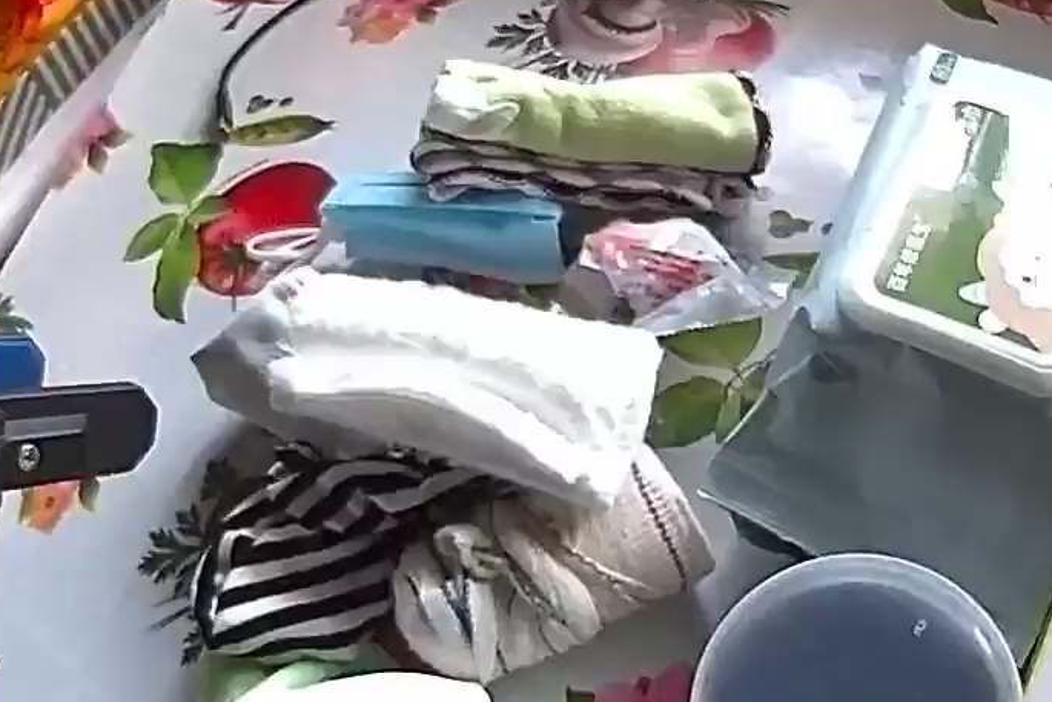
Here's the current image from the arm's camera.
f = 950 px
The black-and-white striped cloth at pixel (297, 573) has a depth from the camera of 25 centimetres.
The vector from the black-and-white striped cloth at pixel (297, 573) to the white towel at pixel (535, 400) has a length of 9 centimetres.
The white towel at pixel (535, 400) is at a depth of 23 centimetres.
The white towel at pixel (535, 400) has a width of 4 centimetres.
